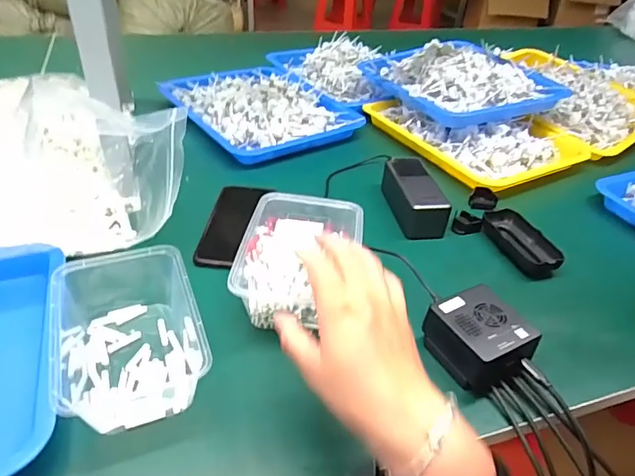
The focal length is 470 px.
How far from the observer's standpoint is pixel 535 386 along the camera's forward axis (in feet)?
1.375

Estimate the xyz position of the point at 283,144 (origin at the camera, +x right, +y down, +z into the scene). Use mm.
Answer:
(-53, -146, 737)

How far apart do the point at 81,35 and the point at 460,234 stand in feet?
1.626

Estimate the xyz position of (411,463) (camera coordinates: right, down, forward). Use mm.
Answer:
(54, 131, 273)

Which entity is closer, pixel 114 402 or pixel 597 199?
pixel 114 402

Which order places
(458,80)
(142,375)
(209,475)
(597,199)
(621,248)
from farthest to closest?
(458,80)
(597,199)
(621,248)
(142,375)
(209,475)

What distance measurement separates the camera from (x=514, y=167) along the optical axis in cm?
74.4

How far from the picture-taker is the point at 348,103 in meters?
0.874

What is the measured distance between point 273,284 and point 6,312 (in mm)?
343

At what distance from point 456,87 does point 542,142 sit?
0.170 metres

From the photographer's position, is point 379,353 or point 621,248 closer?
point 379,353

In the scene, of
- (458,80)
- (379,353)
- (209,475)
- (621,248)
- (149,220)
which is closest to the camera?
(379,353)

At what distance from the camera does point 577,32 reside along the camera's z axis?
160.4 cm

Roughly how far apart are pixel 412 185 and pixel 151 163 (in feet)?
1.054

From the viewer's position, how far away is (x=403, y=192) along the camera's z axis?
600 mm

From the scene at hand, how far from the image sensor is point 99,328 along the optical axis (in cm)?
44.7

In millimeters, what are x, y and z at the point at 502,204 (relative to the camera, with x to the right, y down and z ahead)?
(269, -49, 688)

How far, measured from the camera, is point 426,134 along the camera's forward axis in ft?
2.587

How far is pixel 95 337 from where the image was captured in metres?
0.440

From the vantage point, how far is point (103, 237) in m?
0.550

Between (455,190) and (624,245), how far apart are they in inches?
8.95

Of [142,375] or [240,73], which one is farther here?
[240,73]

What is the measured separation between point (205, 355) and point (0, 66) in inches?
42.59
